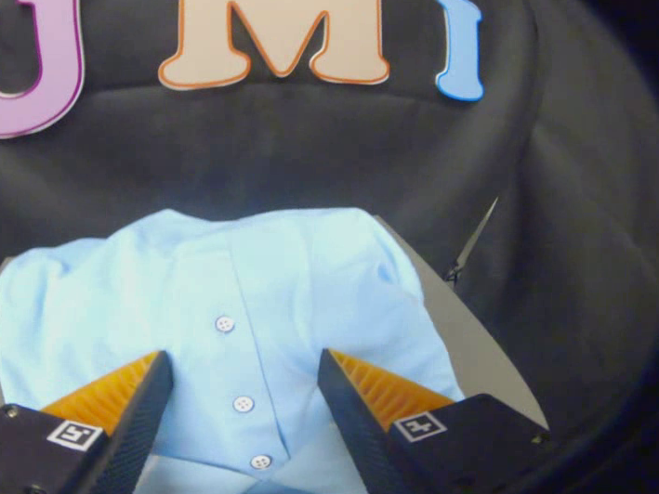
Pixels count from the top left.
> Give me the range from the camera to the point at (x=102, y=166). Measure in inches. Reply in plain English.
The point at (x=102, y=166) has a depth from the camera of 13.1 inches.
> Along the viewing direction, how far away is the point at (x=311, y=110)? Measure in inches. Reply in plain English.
The camera sees the point at (x=311, y=110) at a depth of 15.9 inches.
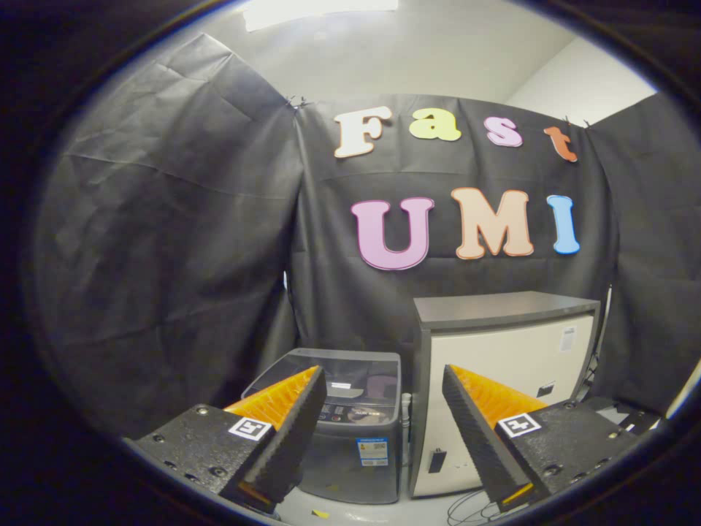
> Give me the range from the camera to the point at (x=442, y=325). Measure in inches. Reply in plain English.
The point at (x=442, y=325) has a depth from the camera of 13.8 inches.
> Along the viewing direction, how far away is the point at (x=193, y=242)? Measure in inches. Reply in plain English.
The camera sees the point at (x=193, y=242) at a depth of 19.8 inches.
